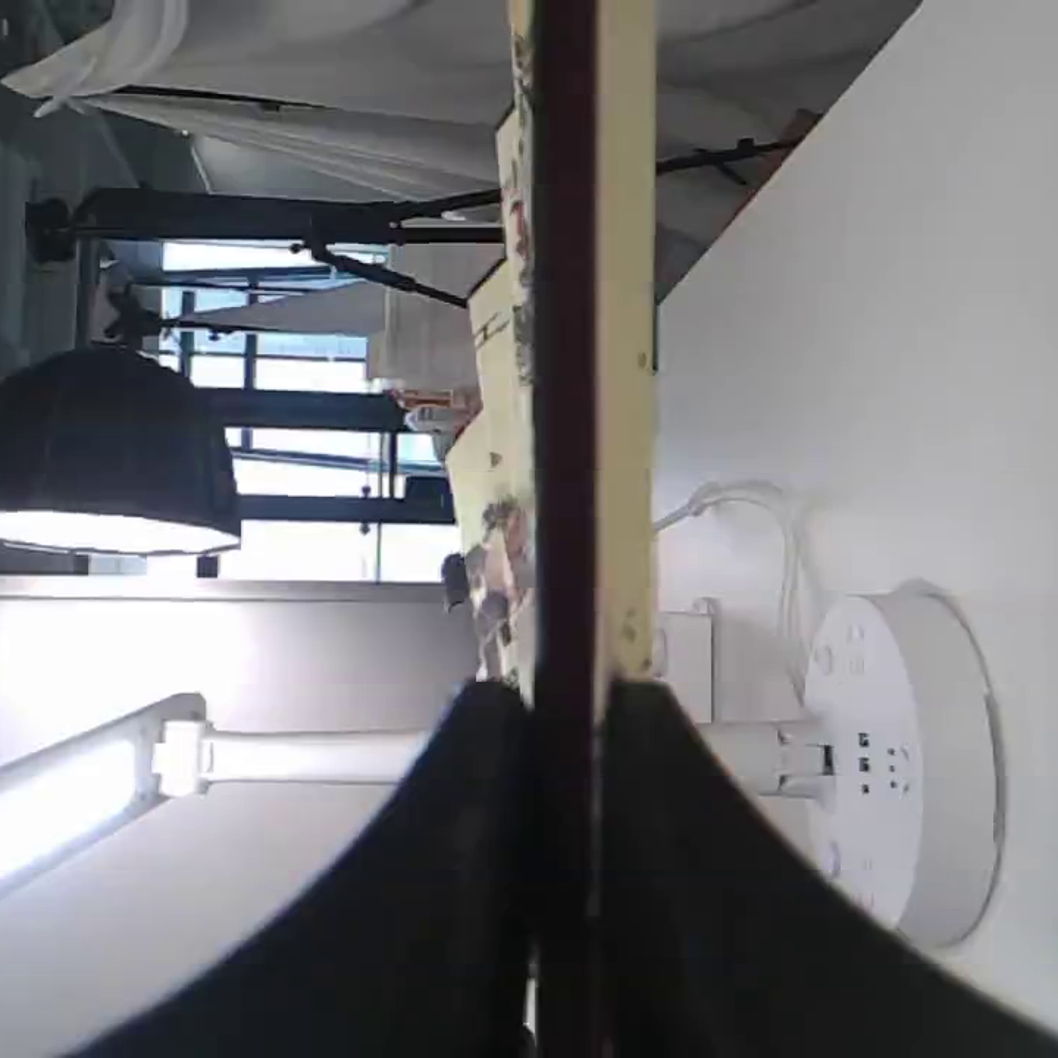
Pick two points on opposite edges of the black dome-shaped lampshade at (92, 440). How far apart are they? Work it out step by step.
True span ≈ 53.0 cm
Edge pixels: (88, 551), (96, 348)
Span in the image = √((96 − 88)² + (551 − 348)²) = 203 px
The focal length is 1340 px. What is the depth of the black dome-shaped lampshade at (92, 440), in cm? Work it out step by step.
Depth = focal length × true span / span in the image = 1340 × 53.0 / 203 = 349.9 cm
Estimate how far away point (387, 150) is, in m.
2.571
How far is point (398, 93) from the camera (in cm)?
238.3
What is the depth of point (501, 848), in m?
0.088
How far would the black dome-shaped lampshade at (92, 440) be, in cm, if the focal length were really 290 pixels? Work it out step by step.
Depth = focal length × true span / span in the image = 290 × 53.0 / 203 = 75.7 cm
